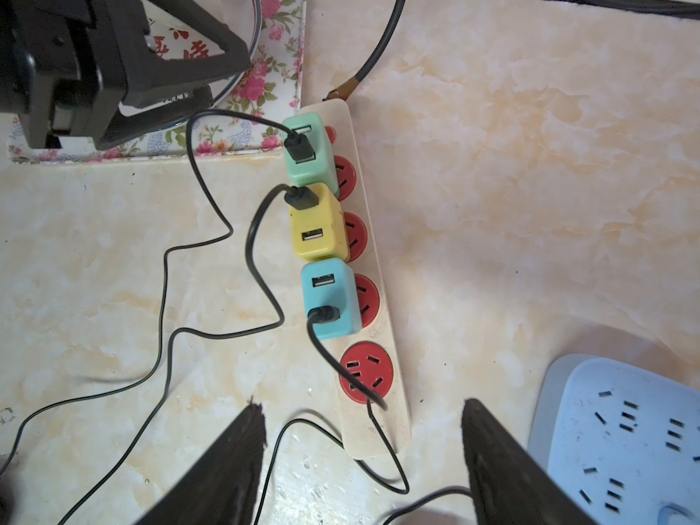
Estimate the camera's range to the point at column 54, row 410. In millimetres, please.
262 millimetres from the camera.
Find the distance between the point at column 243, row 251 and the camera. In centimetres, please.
It's roughly 26.2 centimetres from the lens.
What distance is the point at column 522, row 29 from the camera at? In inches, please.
10.4 inches or so.
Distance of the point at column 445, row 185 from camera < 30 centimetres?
Yes.
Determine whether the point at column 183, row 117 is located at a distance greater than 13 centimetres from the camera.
Yes.
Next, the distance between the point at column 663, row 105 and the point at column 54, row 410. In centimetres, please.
~56.5 centimetres
